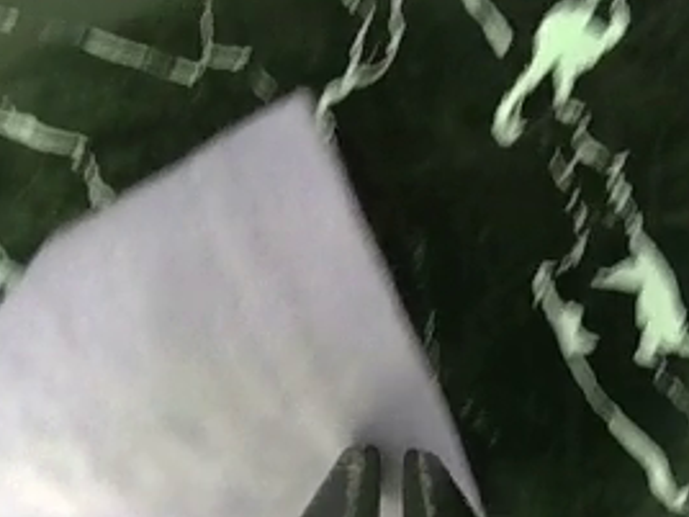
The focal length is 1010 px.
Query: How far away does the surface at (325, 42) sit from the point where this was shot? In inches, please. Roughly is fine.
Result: About 6 inches
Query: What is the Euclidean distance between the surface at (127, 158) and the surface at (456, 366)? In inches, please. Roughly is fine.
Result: About 2 inches
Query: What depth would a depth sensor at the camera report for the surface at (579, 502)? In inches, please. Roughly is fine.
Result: About 6 inches
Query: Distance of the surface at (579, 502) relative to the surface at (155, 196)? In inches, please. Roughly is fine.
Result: About 3 inches
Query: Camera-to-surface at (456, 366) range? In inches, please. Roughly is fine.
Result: About 6 inches
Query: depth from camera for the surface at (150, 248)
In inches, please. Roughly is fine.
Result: About 6 inches
